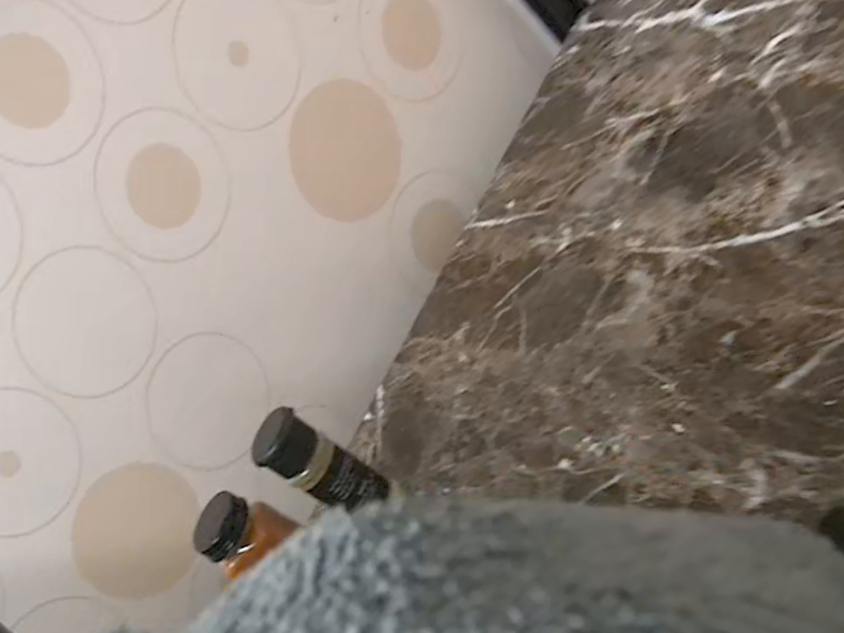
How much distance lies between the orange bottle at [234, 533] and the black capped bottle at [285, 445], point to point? Approximately 61 millimeters
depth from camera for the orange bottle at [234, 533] Approximately 542 millimeters
